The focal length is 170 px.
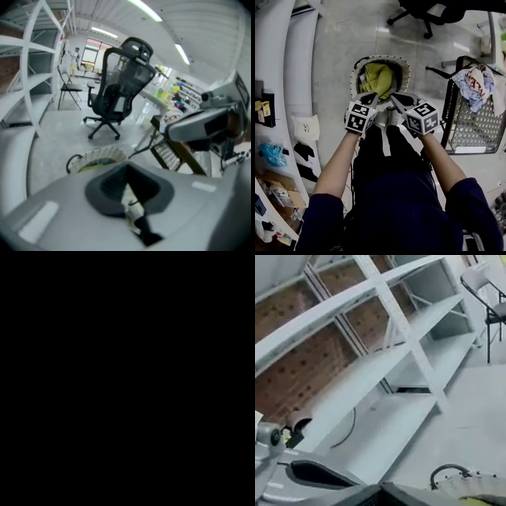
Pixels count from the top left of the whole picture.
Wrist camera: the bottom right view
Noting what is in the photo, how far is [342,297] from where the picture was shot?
2.615 ft

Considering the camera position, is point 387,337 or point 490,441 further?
point 387,337

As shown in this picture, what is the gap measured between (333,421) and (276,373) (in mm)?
707

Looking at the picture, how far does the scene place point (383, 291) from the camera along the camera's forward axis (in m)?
0.947

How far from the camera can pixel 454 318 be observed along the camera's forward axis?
1.766 metres

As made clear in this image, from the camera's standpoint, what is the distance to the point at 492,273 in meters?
2.976

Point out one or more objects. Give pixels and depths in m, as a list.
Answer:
- basket (504, 491): 0.359 m

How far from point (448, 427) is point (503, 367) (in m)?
0.724

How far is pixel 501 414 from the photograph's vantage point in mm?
924

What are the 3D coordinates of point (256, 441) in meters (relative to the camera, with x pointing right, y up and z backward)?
(-0.120, -0.057, -0.143)

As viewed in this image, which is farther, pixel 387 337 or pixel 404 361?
pixel 404 361

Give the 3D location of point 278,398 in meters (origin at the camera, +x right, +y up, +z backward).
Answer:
(-0.735, -0.120, -1.164)

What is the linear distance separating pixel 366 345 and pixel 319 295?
59.4 cm

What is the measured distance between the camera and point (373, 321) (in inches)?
66.54

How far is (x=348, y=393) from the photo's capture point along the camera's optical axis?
889 millimetres

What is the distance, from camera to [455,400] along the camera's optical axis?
127.5 centimetres

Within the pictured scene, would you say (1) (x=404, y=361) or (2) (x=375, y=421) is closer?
(2) (x=375, y=421)

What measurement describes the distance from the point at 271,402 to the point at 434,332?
182.3cm
